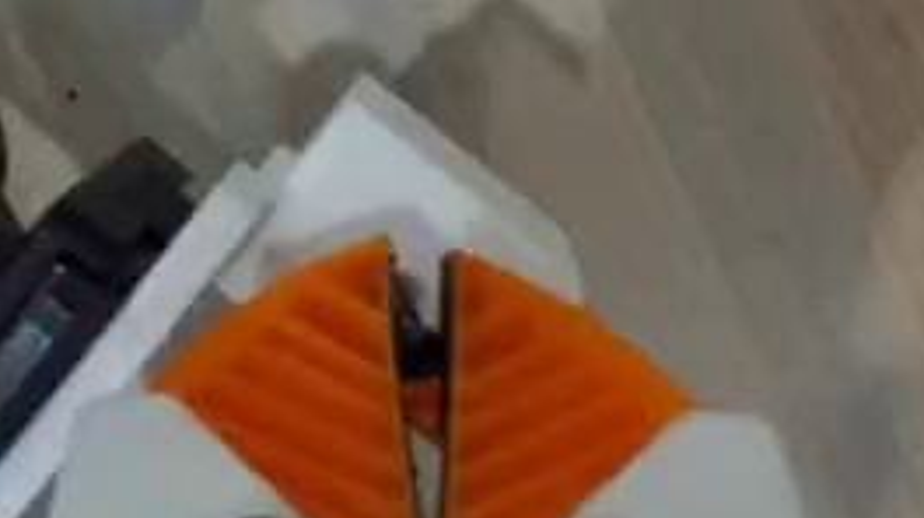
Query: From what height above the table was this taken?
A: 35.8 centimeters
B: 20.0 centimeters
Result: A
